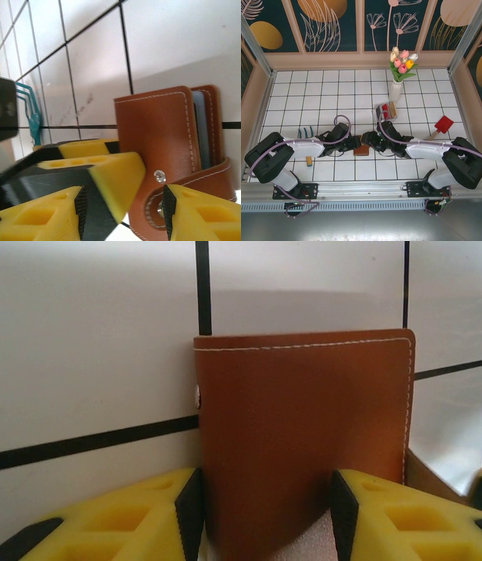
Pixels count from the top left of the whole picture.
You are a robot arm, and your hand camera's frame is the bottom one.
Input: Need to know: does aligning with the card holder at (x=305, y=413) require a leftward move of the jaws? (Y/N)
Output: N
